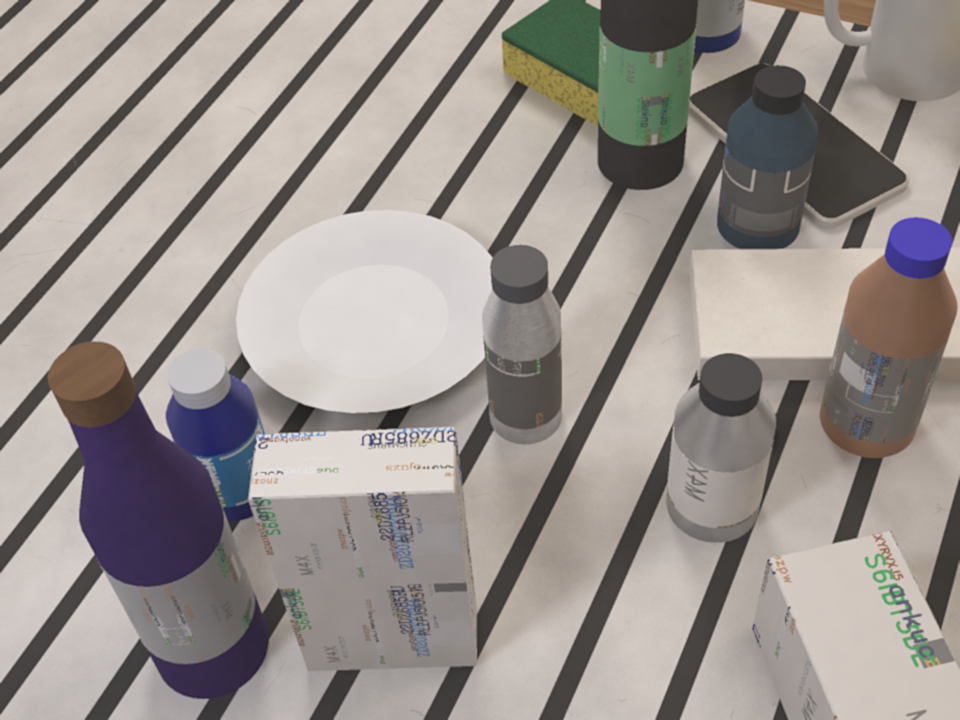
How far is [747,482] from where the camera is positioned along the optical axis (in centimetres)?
66.9

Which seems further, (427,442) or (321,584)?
(321,584)

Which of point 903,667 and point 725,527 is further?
point 725,527

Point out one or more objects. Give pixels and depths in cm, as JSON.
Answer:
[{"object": "bottle", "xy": [159, 531], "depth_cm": 55.7}]

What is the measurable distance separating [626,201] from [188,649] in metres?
0.428

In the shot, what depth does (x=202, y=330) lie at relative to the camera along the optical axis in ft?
2.721

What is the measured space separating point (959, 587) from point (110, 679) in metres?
0.446

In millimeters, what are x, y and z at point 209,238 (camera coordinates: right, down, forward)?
(-183, -82, 882)

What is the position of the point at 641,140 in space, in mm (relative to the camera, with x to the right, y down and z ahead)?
(106, -144, 854)

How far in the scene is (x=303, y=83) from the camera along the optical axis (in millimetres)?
982

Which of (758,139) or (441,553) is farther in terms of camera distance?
(758,139)

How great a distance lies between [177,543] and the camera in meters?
0.564

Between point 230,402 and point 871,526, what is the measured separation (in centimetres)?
35.2

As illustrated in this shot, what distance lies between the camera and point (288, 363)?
2.603 feet

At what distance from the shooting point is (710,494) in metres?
0.676

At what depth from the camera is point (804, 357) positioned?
76.1 cm

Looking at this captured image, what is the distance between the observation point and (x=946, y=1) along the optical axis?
2.841ft

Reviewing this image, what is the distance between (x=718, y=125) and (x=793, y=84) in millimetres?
146
